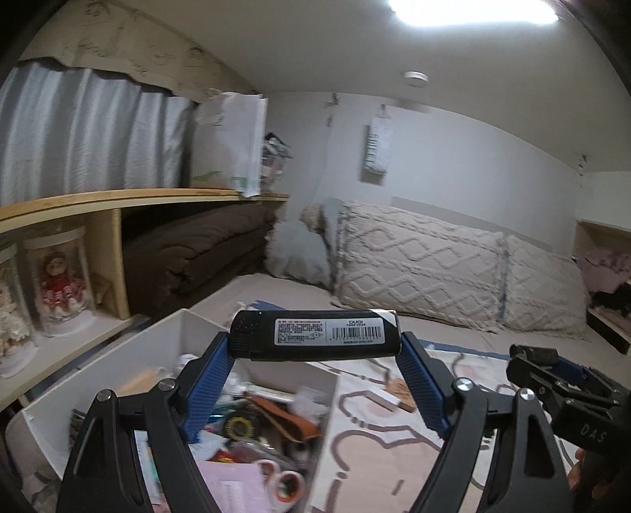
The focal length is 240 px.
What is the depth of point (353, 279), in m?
0.806
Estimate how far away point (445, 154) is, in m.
1.040
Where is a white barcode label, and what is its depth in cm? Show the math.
Pixel: (290, 332)
Edges: (274, 332), (383, 331)
Span in the image = sqrt((383 - 274)^2 + (332 - 331)^2) = 109 px
Real span ≈ 4.9 cm
Distance from the camera = focal length * real span / span in the image = 240 * 4.9 / 109 = 10.8 cm
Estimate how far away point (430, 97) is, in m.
0.895
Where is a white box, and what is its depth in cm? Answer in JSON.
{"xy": [158, 346], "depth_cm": 29.1}
